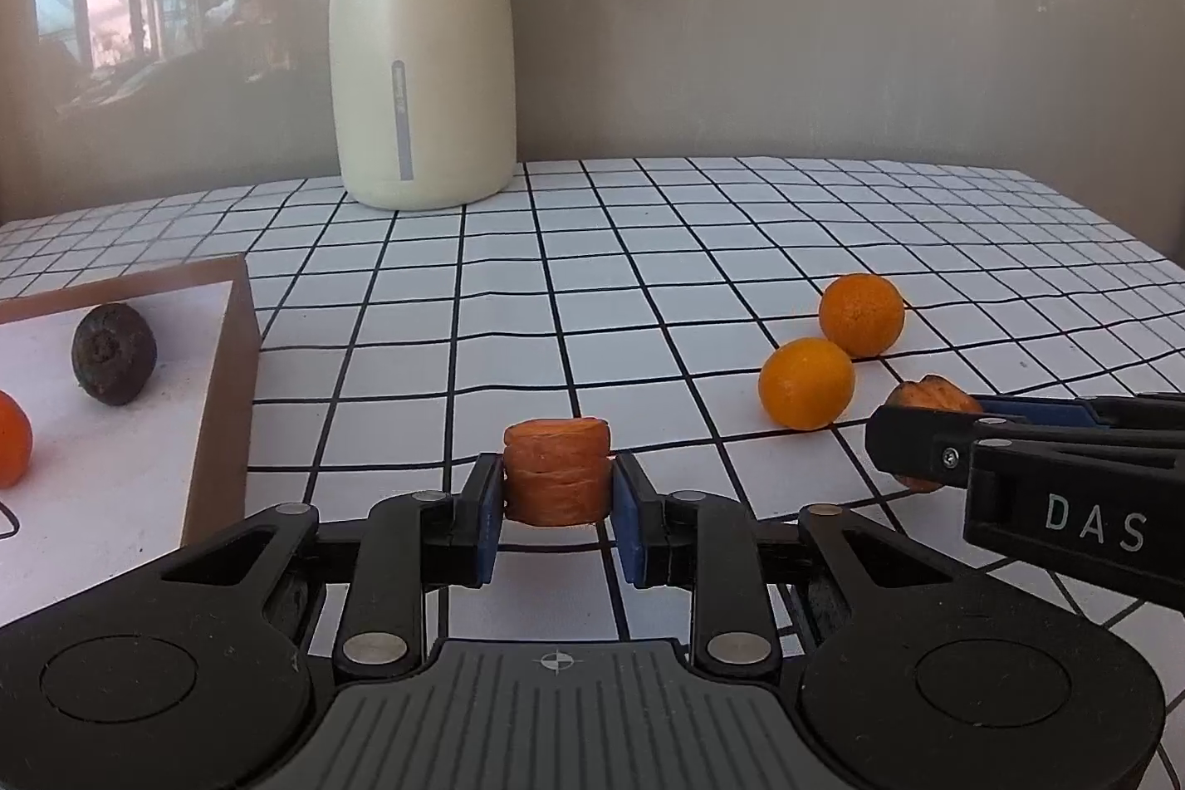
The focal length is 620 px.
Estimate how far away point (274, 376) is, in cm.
24.8
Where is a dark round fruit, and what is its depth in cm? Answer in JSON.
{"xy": [115, 355], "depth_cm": 21.3}
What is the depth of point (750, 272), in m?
0.33
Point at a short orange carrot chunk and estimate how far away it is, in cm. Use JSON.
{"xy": [556, 465], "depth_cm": 13.4}
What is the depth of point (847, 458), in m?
0.20
